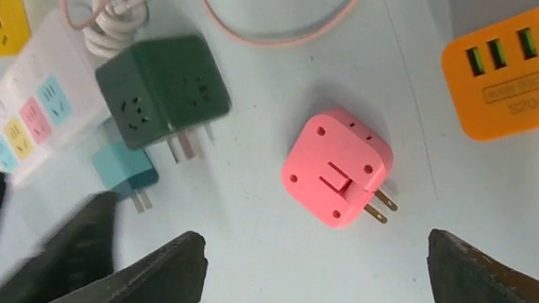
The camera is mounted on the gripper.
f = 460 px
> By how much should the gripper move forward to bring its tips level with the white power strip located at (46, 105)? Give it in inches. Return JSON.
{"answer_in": 8.2}
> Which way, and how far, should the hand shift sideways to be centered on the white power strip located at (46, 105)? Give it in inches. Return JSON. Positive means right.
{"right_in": -8.8}
